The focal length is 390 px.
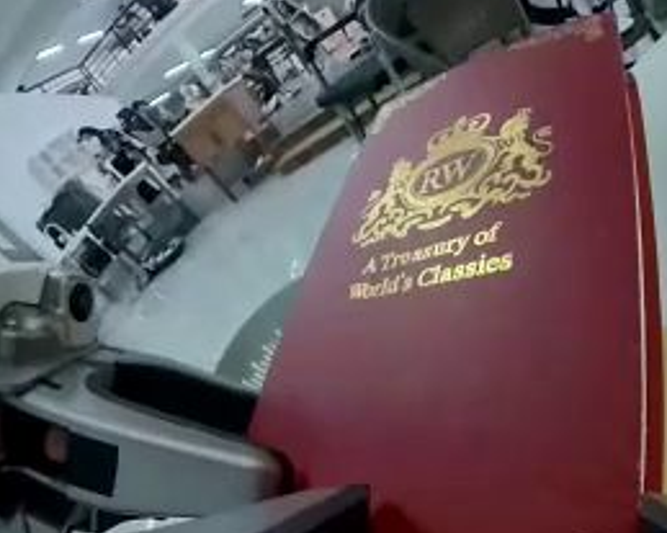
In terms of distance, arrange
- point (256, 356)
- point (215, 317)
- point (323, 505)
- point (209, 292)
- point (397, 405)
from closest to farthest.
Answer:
point (323, 505)
point (397, 405)
point (256, 356)
point (215, 317)
point (209, 292)

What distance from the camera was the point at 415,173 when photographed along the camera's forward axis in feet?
0.47

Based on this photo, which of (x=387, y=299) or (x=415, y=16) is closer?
(x=387, y=299)

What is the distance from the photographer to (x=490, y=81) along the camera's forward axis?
143mm

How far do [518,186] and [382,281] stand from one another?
0.05 meters

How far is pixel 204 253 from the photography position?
2.95 meters

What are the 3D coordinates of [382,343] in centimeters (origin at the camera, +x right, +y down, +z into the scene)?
(1.4, 2.4, 12.0)

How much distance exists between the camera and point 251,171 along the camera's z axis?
3.34 meters

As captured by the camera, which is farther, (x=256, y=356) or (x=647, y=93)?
(x=256, y=356)

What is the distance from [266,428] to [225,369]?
0.66 m

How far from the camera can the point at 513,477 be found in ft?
0.24

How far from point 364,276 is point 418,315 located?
0.03m

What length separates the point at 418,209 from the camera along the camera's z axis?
0.13 meters

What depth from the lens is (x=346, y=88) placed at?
142.3 cm

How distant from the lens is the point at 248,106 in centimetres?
315.5

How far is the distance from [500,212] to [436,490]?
8.1 centimetres

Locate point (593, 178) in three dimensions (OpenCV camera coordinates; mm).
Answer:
(70, -27, 92)

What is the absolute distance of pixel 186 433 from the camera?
0.13m

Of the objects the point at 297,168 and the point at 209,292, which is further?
the point at 297,168

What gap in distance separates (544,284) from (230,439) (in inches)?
4.67

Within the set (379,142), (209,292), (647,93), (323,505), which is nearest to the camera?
(323,505)

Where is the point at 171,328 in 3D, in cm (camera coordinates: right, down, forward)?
(-95.9, 34.1, 238.0)

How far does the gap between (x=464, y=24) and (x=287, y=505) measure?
3.334ft
